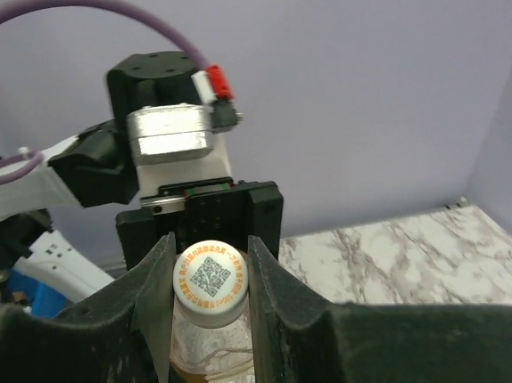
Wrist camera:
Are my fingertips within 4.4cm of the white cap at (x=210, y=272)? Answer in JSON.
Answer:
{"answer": true}
